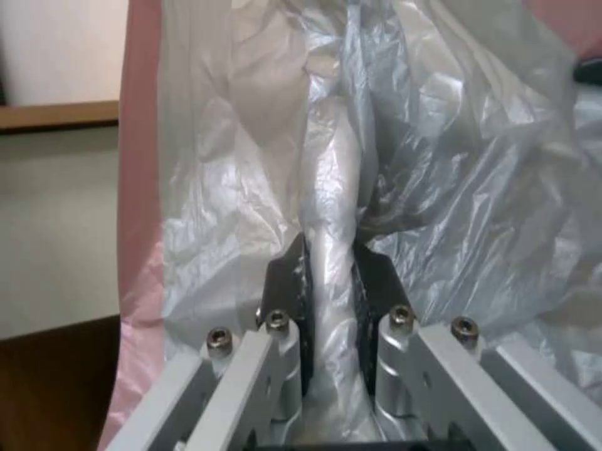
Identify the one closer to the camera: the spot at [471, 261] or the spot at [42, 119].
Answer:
the spot at [471, 261]
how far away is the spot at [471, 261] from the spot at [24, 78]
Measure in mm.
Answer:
about 700 millimeters
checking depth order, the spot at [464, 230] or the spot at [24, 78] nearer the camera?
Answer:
the spot at [464, 230]
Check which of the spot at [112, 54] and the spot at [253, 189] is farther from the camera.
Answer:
the spot at [112, 54]
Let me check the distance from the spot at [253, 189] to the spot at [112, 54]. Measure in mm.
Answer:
about 562 millimeters
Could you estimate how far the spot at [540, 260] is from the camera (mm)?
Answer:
about 132 millimeters
